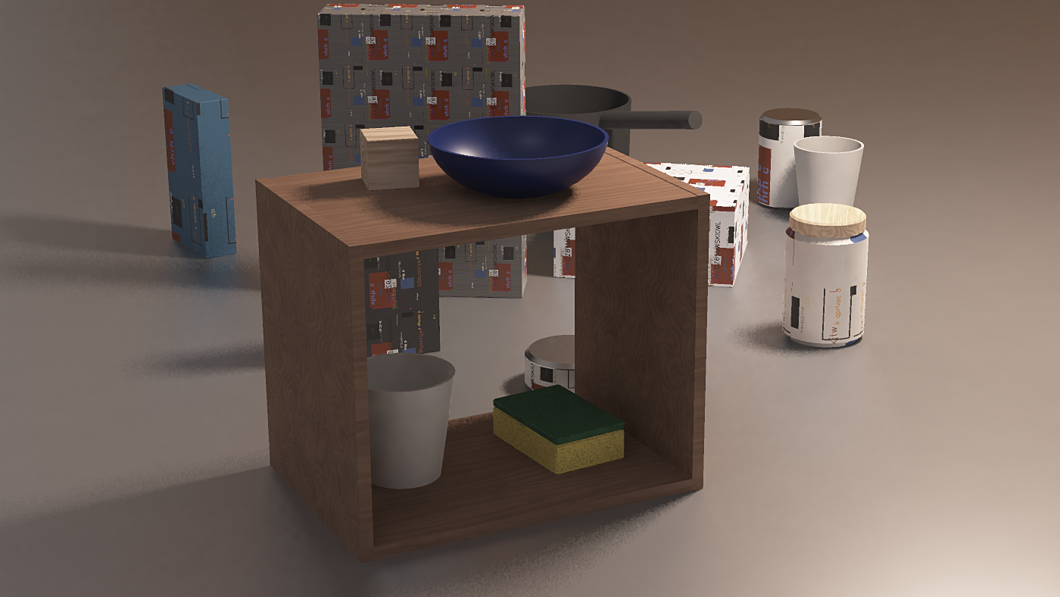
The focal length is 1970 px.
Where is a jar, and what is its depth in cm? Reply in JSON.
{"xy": [825, 275], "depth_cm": 188.2}
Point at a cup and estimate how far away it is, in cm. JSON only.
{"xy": [408, 417], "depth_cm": 154.8}
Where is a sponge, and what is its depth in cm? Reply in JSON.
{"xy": [559, 429], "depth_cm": 160.7}
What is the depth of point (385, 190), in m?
1.537
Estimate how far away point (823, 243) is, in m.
1.874
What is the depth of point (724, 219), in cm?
206.4
